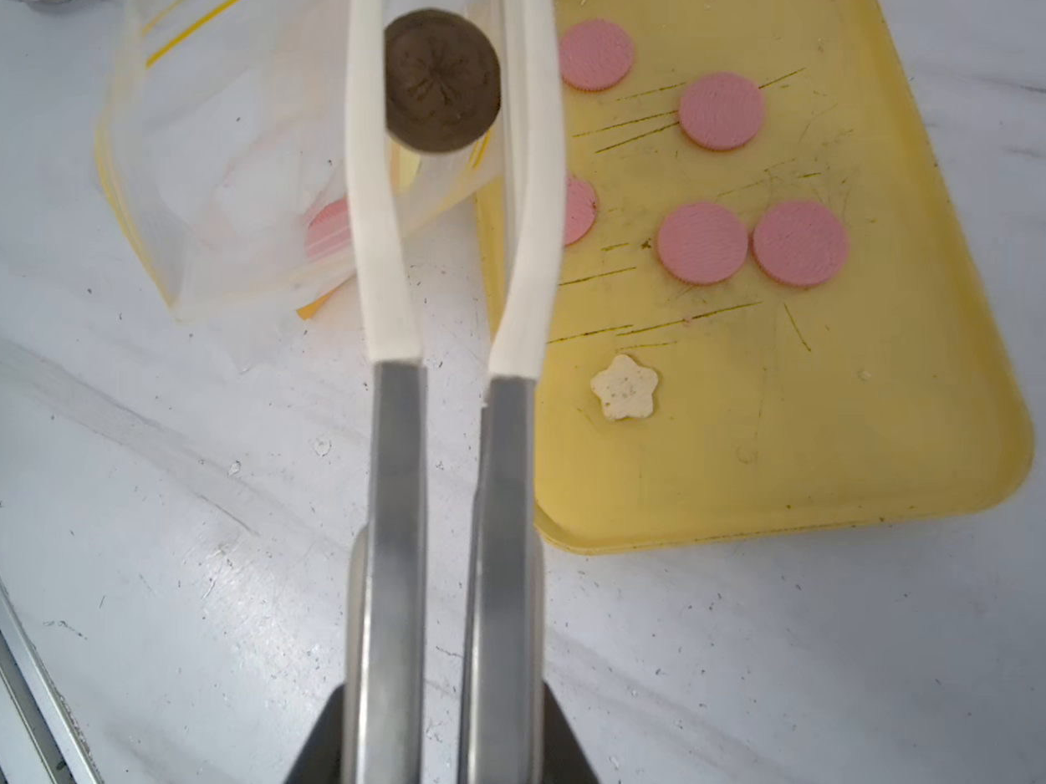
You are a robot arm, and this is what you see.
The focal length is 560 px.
Any idea how wide the pink cookie seen at [700, 242] is in cm? Tell me briefly. roughly 4.2 cm
What would you say the width of the pale flower-shaped cookie seen at [627, 382] is in cm? Tell me briefly. Best guess: 3.0 cm.
Give the depth of the pale flower-shaped cookie seen at [627, 382] relative to the camera. [cm] Answer in a sentence. The pale flower-shaped cookie seen at [627, 382] sits about 27.1 cm away.
i need the depth for the pink cookie seen at [700, 242]
[cm] Answer in a sentence. Its depth is about 28.2 cm.
Say how far the pink cookie seen at [700, 242] is from the pale flower-shaped cookie seen at [627, 382]. [cm] Answer in a sentence. That's roughly 7.8 cm.
Give the depth of the yellow tray relative to the camera. [cm] Tell me briefly. Somewhere near 25.9 cm.
